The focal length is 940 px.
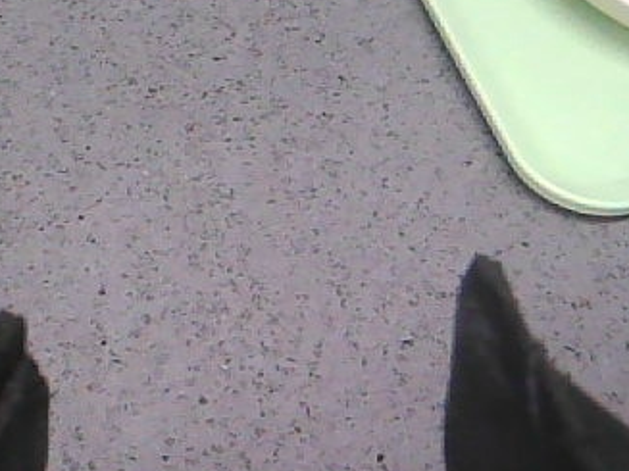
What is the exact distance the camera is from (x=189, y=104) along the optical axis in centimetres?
37.9

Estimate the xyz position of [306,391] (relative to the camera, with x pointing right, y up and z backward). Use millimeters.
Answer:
(-3, -52, -317)

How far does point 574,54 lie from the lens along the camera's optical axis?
398mm

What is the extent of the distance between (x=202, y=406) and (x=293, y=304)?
4.8cm

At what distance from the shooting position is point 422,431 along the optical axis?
12.31 inches

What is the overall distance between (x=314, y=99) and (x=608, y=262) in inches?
5.07

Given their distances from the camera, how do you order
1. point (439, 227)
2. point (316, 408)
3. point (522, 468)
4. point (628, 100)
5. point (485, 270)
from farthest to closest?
point (628, 100) → point (439, 227) → point (316, 408) → point (485, 270) → point (522, 468)

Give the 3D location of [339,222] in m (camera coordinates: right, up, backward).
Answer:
(0.009, 0.005, -0.353)

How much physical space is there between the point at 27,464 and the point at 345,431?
8.34 inches

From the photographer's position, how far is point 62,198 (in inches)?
13.84

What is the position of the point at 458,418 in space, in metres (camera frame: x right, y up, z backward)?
(0.017, -0.022, -0.118)

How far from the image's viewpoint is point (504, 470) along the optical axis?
4.04 inches

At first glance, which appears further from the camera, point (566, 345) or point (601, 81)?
point (601, 81)

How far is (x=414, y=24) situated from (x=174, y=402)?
19.6 centimetres

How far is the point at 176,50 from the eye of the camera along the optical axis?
15.47 inches

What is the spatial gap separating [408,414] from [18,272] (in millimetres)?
145

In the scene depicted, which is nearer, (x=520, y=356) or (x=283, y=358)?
(x=520, y=356)

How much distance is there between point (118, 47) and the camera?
0.393 metres

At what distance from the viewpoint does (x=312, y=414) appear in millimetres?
314

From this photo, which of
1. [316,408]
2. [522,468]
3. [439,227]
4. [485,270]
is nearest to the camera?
[522,468]

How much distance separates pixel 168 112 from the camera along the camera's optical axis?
376 millimetres

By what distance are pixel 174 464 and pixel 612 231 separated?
17.9 centimetres

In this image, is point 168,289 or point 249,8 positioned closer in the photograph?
point 168,289
